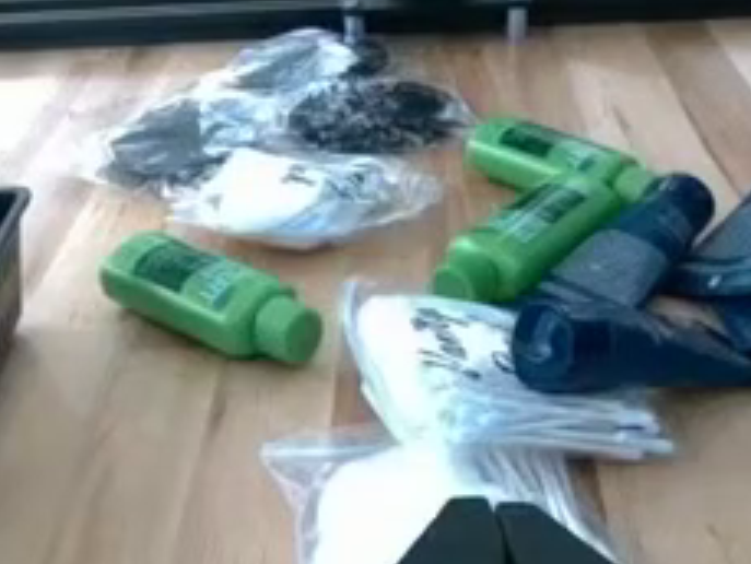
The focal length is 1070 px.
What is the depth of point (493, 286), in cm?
43.3
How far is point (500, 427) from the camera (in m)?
0.332
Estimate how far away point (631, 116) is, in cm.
59.8
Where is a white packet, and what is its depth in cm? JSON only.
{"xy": [293, 204], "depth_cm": 48.2}
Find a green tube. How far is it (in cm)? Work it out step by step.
Location: (211, 296)
Endpoints: (196, 338), (228, 259)
Size in the image = sqrt((228 - 196)^2 + (338 - 259)^2) = 85 px
True size: about 3.5 cm
Depth = focal length * true size / size in the image = 1070 * 3.5 / 85 = 44.1 cm
